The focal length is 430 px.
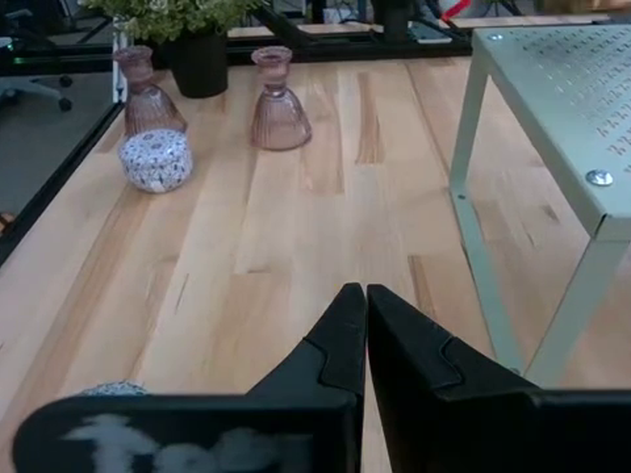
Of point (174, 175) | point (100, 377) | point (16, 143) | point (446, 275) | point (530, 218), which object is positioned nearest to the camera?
point (100, 377)

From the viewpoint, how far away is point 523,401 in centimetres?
3.7

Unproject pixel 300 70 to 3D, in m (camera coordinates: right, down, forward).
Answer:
(-0.021, -0.239, 0.617)

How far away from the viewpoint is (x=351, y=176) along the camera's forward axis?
0.409 meters

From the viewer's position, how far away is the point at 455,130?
462 mm

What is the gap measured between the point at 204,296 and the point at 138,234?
0.324ft

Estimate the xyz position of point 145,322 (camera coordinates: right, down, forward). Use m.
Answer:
(-0.115, 0.058, 0.294)

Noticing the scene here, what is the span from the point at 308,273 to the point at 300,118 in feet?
0.690

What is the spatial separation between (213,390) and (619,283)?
0.282 m

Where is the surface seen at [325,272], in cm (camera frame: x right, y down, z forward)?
(0.8, 2.7, 31.8)

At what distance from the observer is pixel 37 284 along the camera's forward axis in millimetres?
328

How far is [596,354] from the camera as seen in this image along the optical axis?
0.252 metres

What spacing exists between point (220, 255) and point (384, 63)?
1.382 feet

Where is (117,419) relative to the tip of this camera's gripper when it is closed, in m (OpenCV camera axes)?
(-0.031, -0.004, -0.074)

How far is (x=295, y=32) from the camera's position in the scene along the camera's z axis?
2.013 ft

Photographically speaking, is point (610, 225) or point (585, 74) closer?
point (610, 225)

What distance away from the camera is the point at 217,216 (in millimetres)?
376

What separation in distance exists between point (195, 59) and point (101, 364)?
0.383m

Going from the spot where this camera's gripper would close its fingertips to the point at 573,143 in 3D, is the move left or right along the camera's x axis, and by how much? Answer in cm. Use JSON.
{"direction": "right", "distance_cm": 9.6}

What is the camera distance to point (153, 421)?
0.035m

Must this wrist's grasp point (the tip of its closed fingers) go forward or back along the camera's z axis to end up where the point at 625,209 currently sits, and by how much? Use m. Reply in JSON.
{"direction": "forward", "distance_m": 0.037}

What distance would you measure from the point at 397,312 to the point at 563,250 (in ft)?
0.948

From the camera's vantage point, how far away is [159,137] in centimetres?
40.0

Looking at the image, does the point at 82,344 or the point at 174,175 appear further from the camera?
the point at 174,175

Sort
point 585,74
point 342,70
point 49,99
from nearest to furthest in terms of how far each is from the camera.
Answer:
point 585,74
point 342,70
point 49,99

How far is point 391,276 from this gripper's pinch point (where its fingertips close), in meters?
0.207

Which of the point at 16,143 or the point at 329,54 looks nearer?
the point at 329,54
